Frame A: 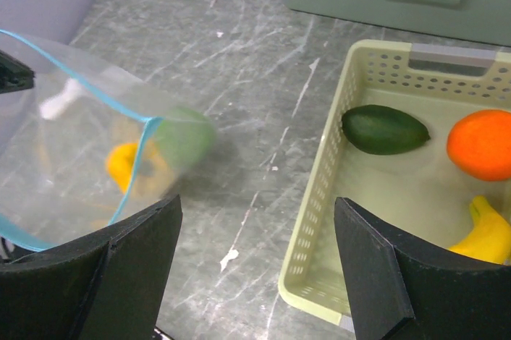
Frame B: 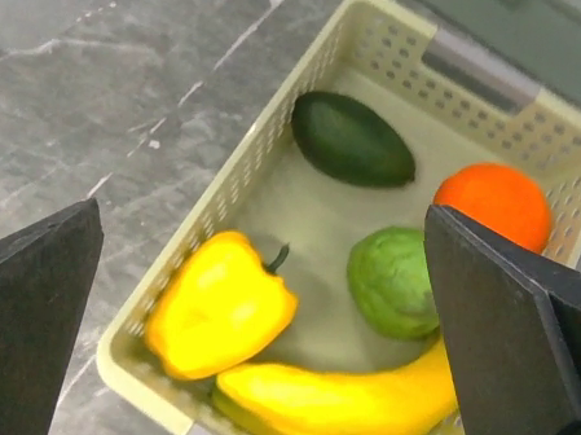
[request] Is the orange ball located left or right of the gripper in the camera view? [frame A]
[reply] right
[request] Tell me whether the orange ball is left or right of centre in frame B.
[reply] right
